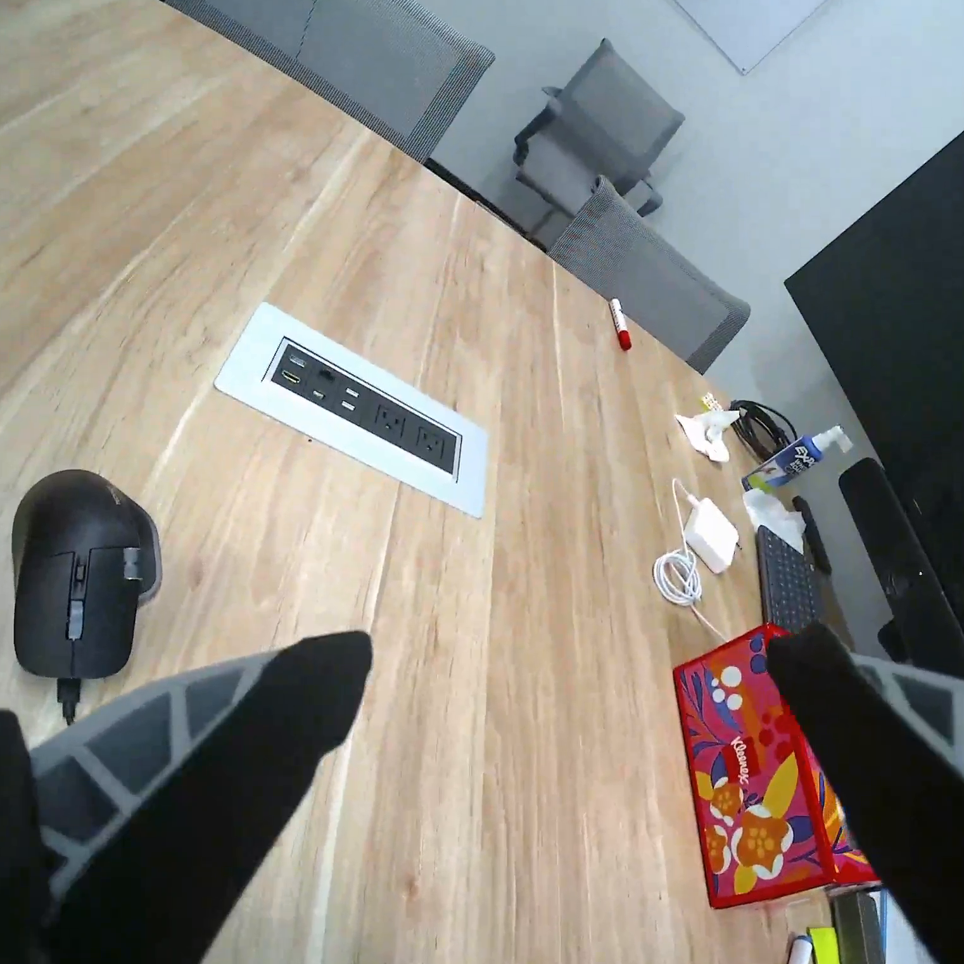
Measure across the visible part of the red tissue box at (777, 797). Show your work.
Physical size ≈ 22.4 cm
Endpoints: (750, 630), (793, 892)
Size in the image = √((793 - 750)² + (892 - 630)²) = 266 px
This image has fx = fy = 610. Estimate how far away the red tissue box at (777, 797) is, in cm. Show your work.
Depth = focal length · physical size / size in the image = 610 · 22.4 / 266 = 51.4 cm
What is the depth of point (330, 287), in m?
0.59
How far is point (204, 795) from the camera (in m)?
0.07
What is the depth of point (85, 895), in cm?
4.7
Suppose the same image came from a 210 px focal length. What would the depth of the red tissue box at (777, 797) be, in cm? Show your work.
Depth = focal length · physical size / size in the image = 210 · 22.4 / 266 = 17.7 cm
